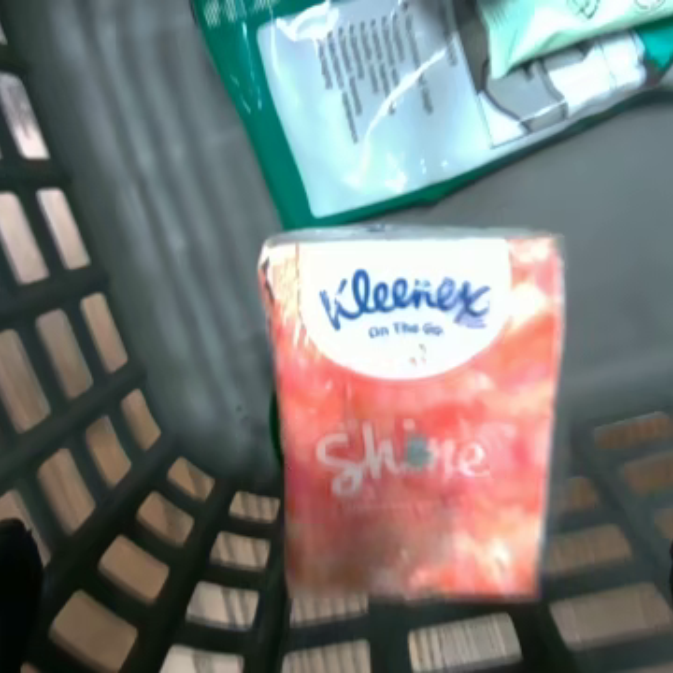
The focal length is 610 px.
> How far does the arm still need to advance before the fingertips are even with the green-edged plastic packet at <382, 120>, in millimetres? No need to be exact. Reply in plain English.
Roughly 128 mm.
> Which way and how far, horizontally and vertically, to line the fingers up with the green-edged plastic packet at <382, 120>, in millimetres? No need to be exact. Reply in plain English.
8 mm right and 50 mm up, roughly.
